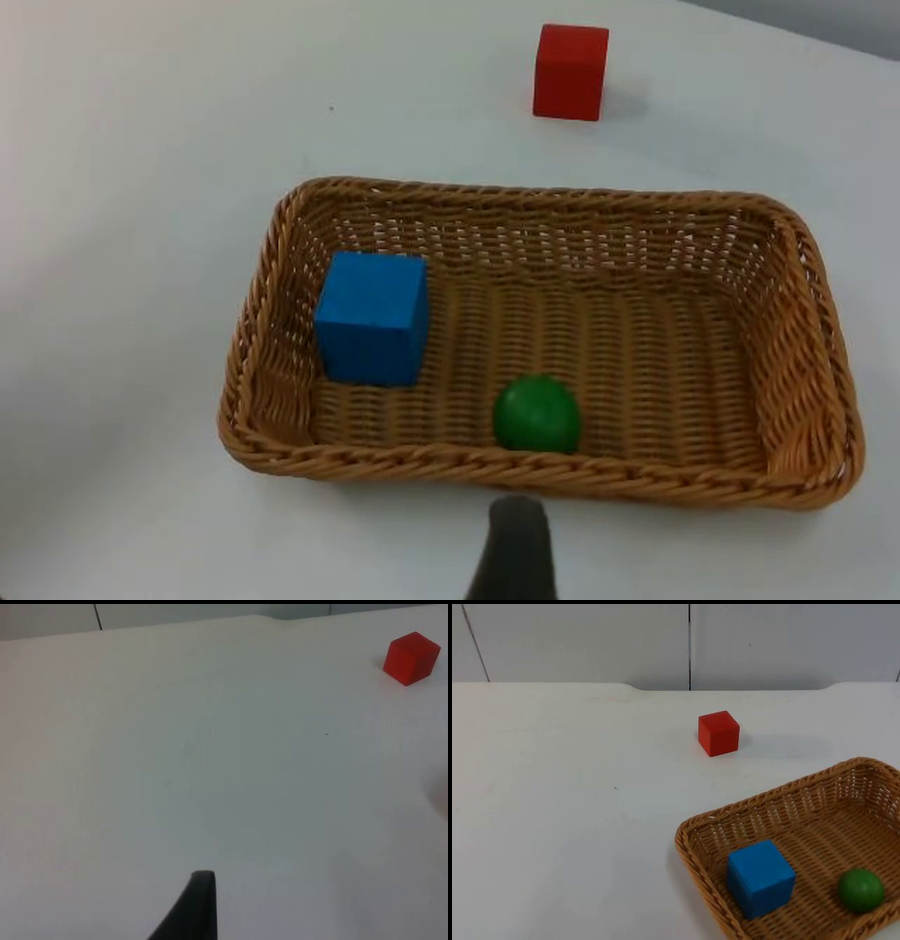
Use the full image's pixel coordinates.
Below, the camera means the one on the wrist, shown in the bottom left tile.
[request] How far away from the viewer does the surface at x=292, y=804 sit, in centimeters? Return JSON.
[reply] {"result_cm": 49}
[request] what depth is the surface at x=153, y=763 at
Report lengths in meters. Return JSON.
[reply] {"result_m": 0.53}
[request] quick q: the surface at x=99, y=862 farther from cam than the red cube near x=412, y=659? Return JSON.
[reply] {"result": false}
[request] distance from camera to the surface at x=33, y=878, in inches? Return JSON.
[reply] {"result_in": 17}
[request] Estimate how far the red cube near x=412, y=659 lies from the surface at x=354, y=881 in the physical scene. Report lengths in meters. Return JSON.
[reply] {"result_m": 0.33}
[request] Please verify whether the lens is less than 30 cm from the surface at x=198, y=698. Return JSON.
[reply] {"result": false}
